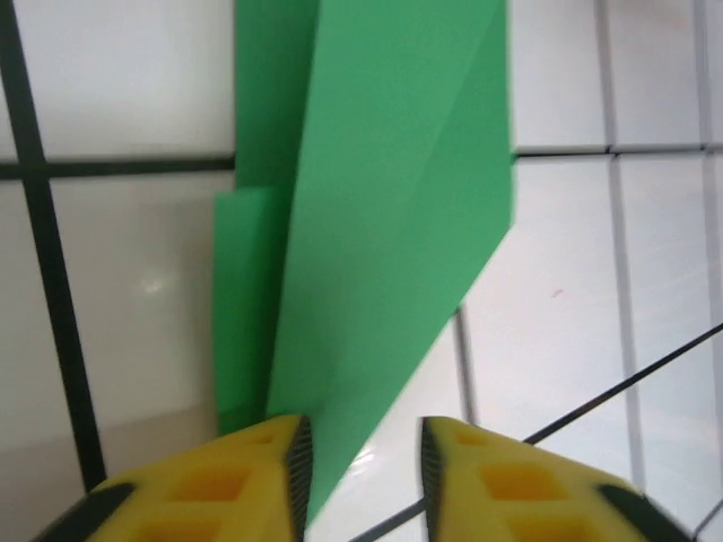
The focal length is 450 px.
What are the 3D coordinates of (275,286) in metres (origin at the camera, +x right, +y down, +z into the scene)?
(-0.019, 0.003, 0.102)

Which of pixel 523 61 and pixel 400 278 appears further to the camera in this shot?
pixel 523 61

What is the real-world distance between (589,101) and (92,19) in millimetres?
171

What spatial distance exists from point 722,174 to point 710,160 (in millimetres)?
18

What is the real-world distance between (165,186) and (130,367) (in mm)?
37

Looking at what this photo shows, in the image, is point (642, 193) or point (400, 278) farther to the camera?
point (642, 193)

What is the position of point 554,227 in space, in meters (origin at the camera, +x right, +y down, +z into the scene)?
(0.072, -0.017, 0.164)

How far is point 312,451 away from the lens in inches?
3.78

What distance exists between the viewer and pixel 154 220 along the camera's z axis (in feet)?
0.295

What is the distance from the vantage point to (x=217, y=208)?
0.095 meters

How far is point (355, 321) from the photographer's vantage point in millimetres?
111

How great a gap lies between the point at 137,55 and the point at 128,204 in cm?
3.0

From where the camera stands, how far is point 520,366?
0.154m

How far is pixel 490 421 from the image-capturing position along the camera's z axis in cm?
14.5

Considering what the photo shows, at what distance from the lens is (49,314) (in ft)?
0.264

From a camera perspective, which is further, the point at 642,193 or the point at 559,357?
the point at 642,193

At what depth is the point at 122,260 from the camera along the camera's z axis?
0.285ft
